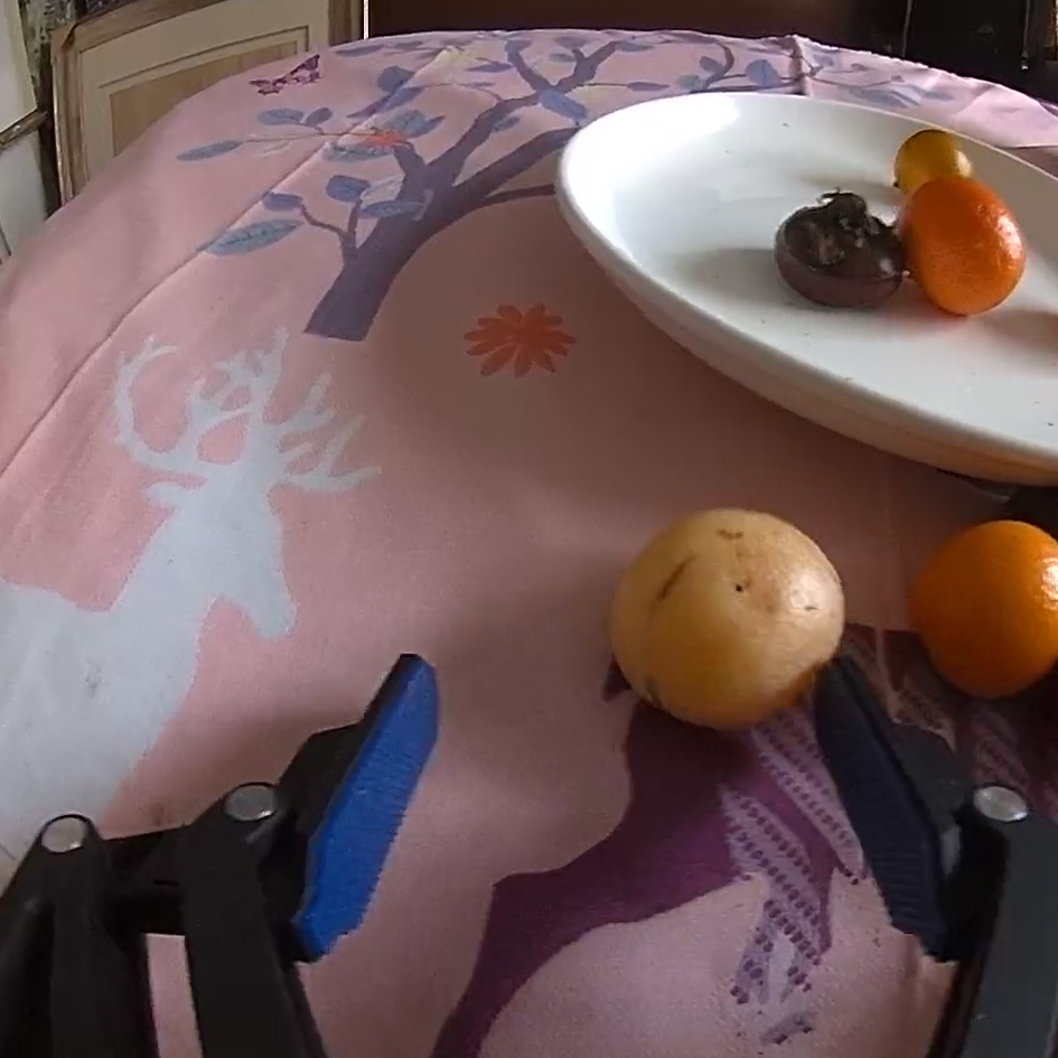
[request] If the arm must stay on the far side of the yellow round fruit at (729, 615) from the orange at (996, 599), which side of the yellow round fruit at (729, 615) should it be on, left or right?
[reply] Left
[request] A shout from the camera bounces off each object. Which of the orange at (996, 599) or the dark brown round fruit at (841, 255) sends its echo back quicker?
[reply] The orange
[request] If you traced a finger across the picture starting from its right side, would it hit the orange at (996, 599) after the yellow round fruit at (729, 615)?
[reply] No
[request] Treating the image as a 2D array with row 0 at the bottom, is the dark brown round fruit at (841, 255) in a higher-numbered row than the orange at (996, 599)?
[reply] Yes
